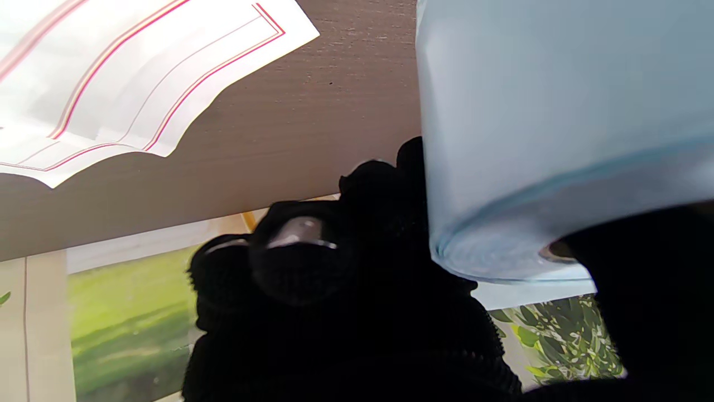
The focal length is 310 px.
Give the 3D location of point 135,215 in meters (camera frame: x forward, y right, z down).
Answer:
(0.357, -0.270, 0.020)

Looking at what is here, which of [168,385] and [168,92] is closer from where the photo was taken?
[168,92]

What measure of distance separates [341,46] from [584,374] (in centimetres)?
62.6

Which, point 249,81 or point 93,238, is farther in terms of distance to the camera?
point 93,238

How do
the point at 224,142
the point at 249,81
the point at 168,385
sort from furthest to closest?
1. the point at 168,385
2. the point at 224,142
3. the point at 249,81

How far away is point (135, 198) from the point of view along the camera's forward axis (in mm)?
318

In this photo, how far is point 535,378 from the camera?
0.477m

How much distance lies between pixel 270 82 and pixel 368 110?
0.114 m

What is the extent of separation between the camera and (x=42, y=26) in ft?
0.390

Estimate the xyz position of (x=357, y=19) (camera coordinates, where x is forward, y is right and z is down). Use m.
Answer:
(0.192, -0.004, -0.113)

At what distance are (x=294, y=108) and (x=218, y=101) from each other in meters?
0.061

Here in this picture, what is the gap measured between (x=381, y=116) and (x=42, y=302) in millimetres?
458

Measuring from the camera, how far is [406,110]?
33.5 centimetres

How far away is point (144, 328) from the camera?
37.6 cm

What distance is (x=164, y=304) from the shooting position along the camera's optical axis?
39.3cm

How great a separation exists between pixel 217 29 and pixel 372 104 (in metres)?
0.163

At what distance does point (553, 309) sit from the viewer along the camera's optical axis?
0.549 metres

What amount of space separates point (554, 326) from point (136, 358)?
63.1cm

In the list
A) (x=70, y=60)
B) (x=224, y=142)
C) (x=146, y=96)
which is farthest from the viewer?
(x=224, y=142)

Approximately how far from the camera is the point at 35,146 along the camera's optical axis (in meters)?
0.193

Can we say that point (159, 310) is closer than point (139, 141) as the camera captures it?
No

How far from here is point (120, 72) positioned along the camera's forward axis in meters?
0.158

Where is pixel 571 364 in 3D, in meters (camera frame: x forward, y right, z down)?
(0.506, 0.347, 0.279)
